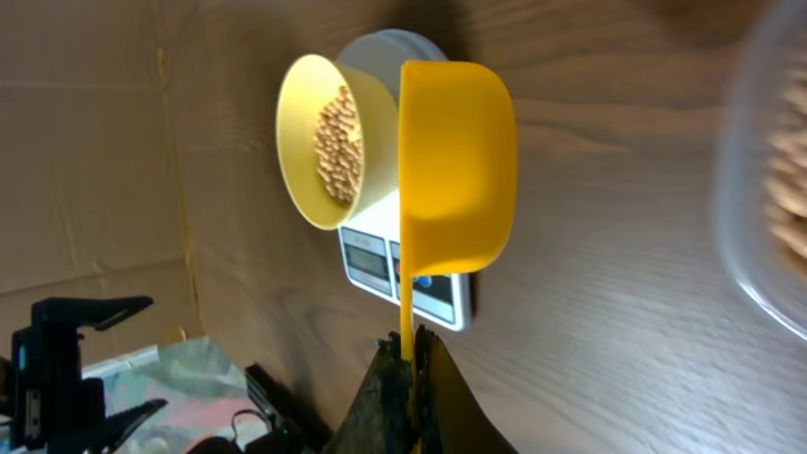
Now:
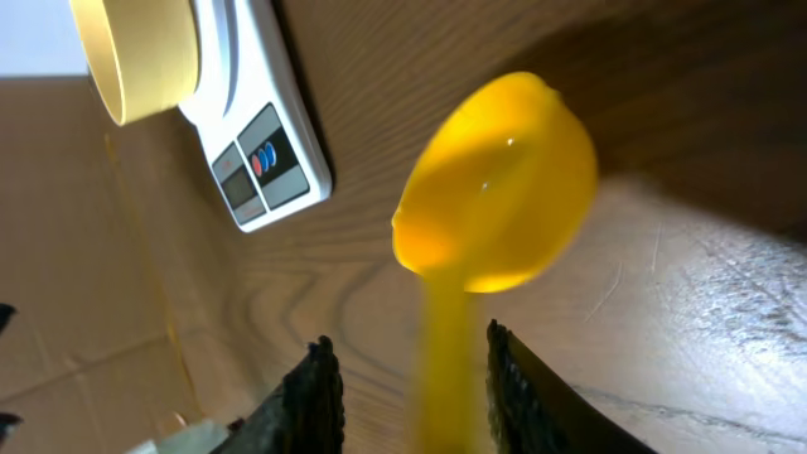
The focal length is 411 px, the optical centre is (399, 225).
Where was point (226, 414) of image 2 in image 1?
[236, 351]
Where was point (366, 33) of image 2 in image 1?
[554, 271]
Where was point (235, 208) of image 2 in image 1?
[351, 266]
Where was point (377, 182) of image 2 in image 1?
[513, 349]
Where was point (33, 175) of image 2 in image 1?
[84, 77]
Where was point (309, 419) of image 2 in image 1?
on the gripper
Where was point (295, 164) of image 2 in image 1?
[449, 304]
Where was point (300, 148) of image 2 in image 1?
[459, 299]
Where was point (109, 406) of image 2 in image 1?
hidden
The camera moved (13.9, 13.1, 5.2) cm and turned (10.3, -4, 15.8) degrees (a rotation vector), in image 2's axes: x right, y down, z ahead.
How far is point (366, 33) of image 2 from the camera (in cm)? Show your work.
Same point in image 1: (554, 271)
Lens distortion: small
Corrected for the turn = (554, 271) rotated by (-10.3, 4, -15.8) degrees = (610, 298)
Disparity in y = 298 - 33 = 265 px
Pixels from centre = 298 - 225 = 73 px
Depth = (focal length × move down - pixels from centre × move ahead) / disparity = (411 × 13.1 - 73 × 5.2) / 265 = (5384.1 - 379.6) / 265 = 5004.5 / 265 = 18.9 cm
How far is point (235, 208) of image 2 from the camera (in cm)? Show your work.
Same point in image 1: (351, 266)
Lens distortion: small
Corrected for the turn = (351, 266) rotated by (-10.3, 4, -15.8) degrees = (402, 350)
Disparity in x = 402 - 235 = 167 px
Pixels from centre = 402 - 399 = 3 px
Depth = (focal length × move right - pixels from centre × move ahead) / disparity = (411 × 13.9 - 3 × 5.2) / 167 = (5712.9 - 15.6) / 167 = 5697.3 / 167 = 34.1 cm
